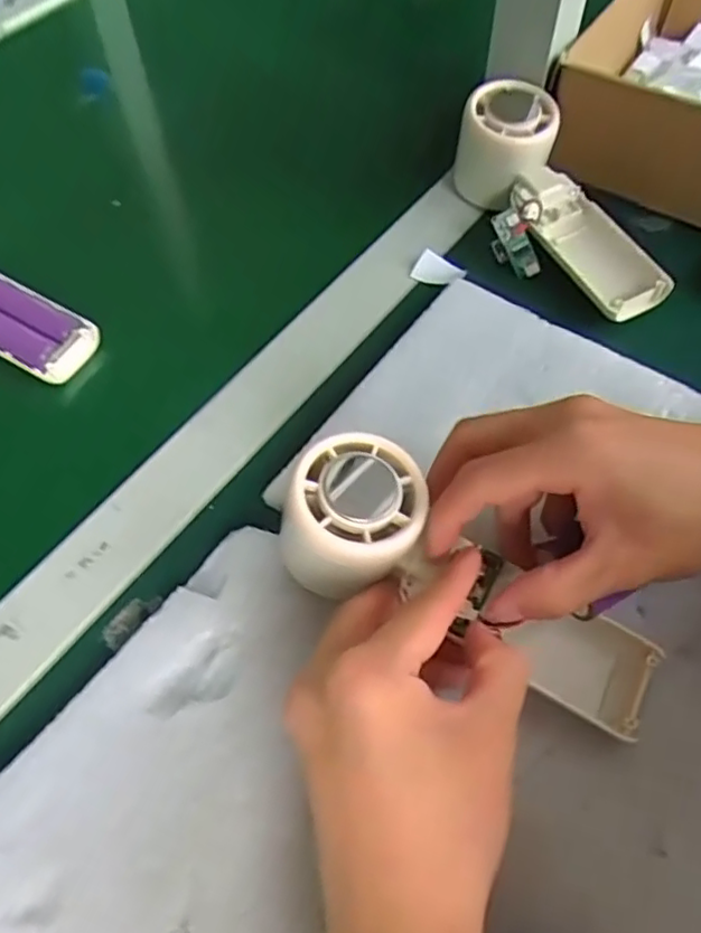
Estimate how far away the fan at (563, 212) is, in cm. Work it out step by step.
Endpoints: (471, 92), (621, 323)
Real size ≈ 16.5 cm
Size in pixels = √((621 − 471)² + (323 − 92)²) = 275 px
Focal length ≈ 700 px
Distance = focal length × real size ÷ size in pixels = 700 × 16.5 ÷ 275 = 42.0 cm
